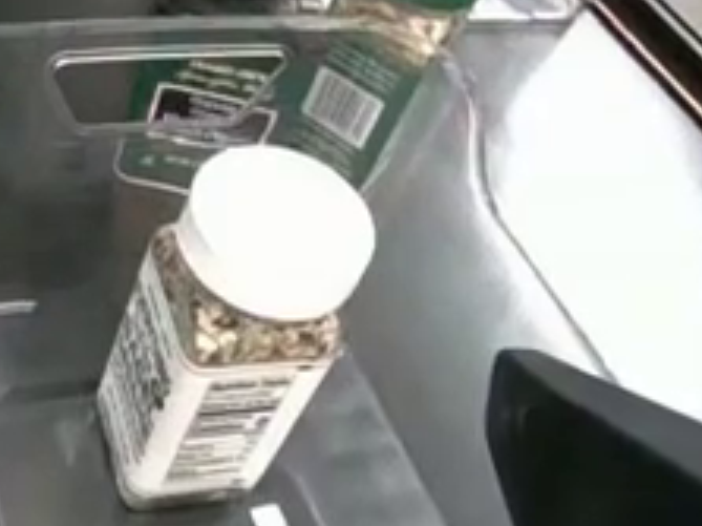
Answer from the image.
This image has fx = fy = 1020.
Ranking the surface at (687, 492) and the surface at (555, 64) by depth, the farther comes out as the surface at (555, 64).
The camera is separated from the surface at (155, 496) by 29.2 cm.
The surface at (351, 77) and the surface at (439, 474) are 13.1 cm apart.
The estimated depth of the surface at (429, 247) from the camera is 42.9 cm.
